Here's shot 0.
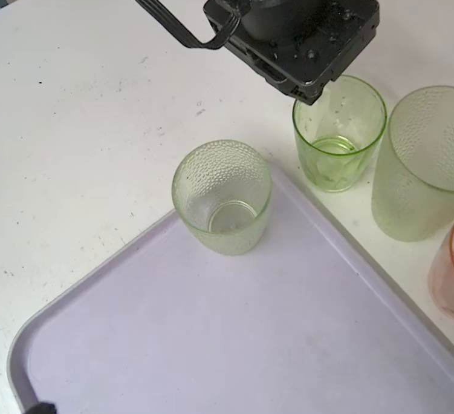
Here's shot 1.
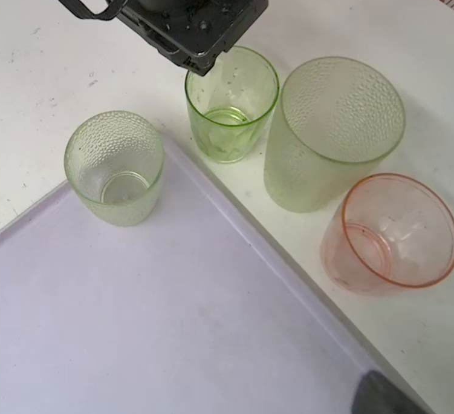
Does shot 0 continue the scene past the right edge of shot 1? No
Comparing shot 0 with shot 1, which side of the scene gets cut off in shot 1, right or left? Left
